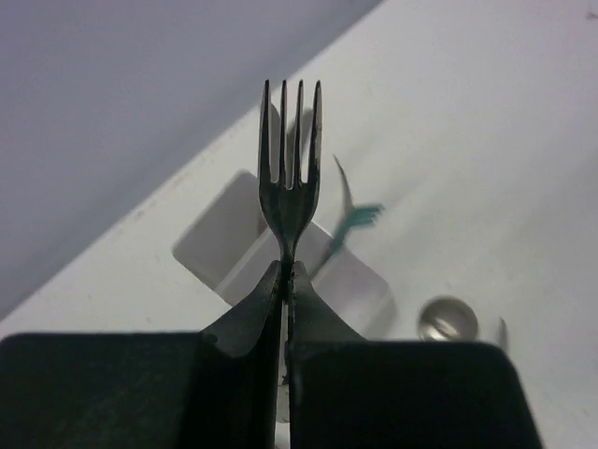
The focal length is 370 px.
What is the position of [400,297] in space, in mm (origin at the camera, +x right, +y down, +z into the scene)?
(92, 68, 350)

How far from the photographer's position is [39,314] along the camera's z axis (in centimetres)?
49.0

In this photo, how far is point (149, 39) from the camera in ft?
1.405

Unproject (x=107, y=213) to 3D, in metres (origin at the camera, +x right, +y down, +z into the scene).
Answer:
(-0.294, -0.020, 0.541)

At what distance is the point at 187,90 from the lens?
0.497m

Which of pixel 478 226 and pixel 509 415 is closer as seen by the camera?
pixel 509 415

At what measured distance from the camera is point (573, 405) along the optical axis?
0.275 m

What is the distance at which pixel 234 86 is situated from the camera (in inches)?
21.16

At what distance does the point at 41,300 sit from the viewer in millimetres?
501

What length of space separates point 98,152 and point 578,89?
0.579m

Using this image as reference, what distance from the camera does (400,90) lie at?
46.3cm

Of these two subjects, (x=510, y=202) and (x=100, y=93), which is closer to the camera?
(x=510, y=202)

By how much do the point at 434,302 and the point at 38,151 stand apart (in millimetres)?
478

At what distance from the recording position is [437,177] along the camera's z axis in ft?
1.294

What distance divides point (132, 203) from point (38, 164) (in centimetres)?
12.5

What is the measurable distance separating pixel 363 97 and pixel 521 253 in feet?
0.888

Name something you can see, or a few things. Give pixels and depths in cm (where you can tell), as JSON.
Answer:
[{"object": "silver fork", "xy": [290, 178]}, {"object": "white container", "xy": [223, 245], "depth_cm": 30.6}]

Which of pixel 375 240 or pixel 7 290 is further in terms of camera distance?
pixel 7 290
